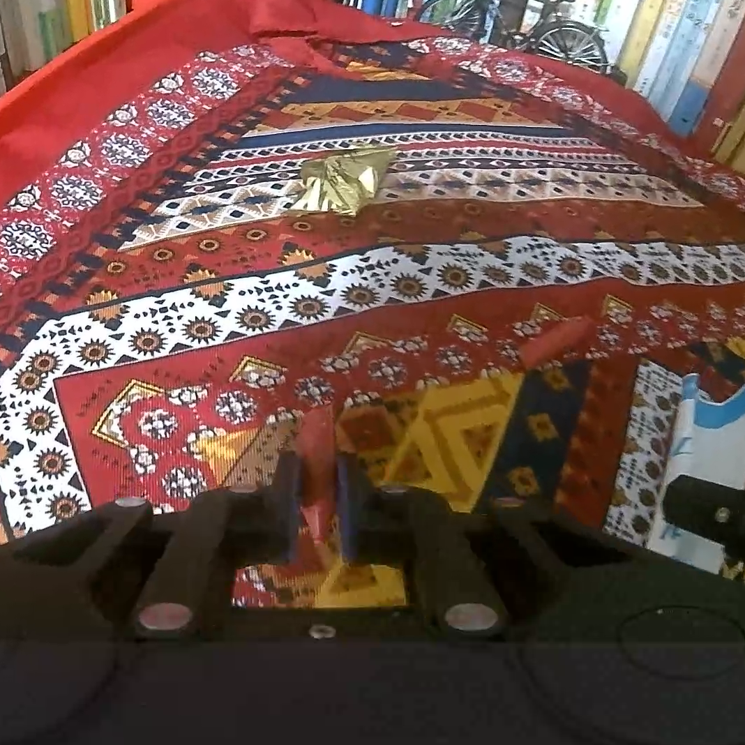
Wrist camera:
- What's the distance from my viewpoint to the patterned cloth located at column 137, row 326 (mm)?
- 226 millimeters
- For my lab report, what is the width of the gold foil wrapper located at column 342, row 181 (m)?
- 0.043 meters
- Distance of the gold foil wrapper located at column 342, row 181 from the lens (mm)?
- 256 millimeters
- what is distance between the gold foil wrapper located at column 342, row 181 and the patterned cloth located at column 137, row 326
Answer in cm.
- 12.4 centimeters
